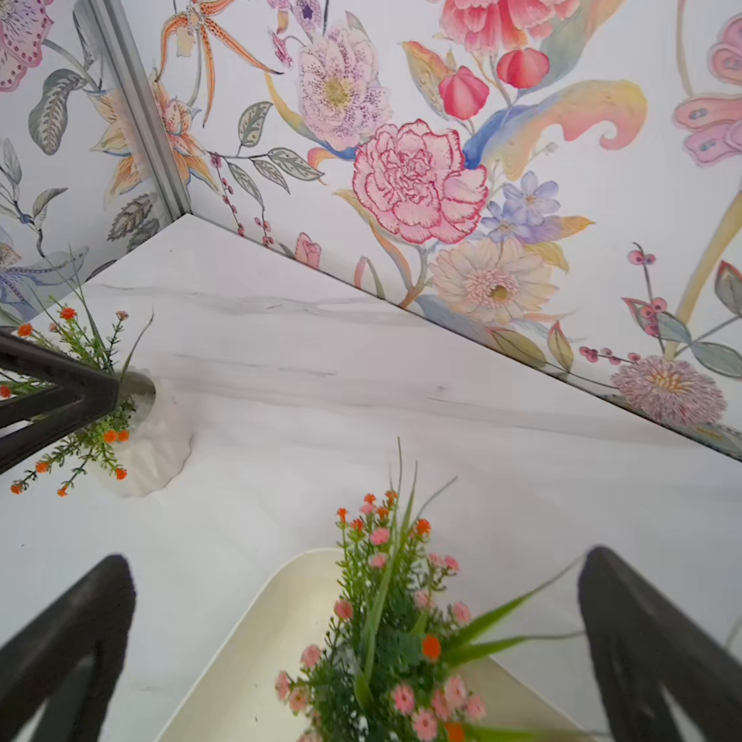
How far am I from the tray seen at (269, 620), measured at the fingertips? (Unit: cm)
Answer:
27.1cm
